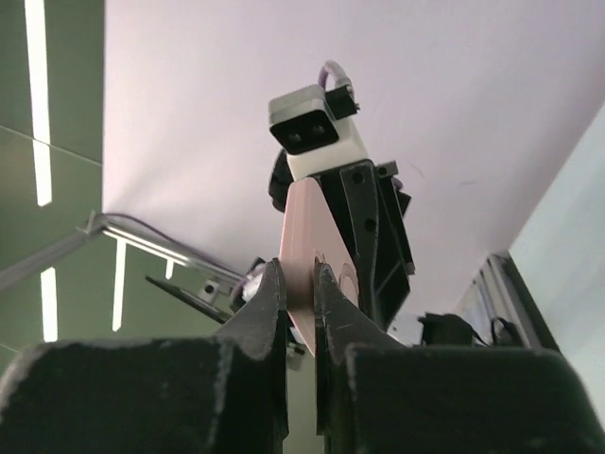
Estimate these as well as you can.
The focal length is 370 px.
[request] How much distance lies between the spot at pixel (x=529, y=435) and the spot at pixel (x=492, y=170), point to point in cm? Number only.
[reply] 75.8
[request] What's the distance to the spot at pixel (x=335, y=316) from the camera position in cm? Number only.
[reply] 9.1
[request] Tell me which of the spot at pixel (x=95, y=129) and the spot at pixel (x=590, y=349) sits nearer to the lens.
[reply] spot at pixel (x=590, y=349)
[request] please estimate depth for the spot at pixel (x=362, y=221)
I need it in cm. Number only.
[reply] 24.8
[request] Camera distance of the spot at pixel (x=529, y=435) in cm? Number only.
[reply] 2.9
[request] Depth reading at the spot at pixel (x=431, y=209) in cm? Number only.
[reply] 76.0
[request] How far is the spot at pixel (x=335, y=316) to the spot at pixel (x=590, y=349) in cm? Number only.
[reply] 46.5
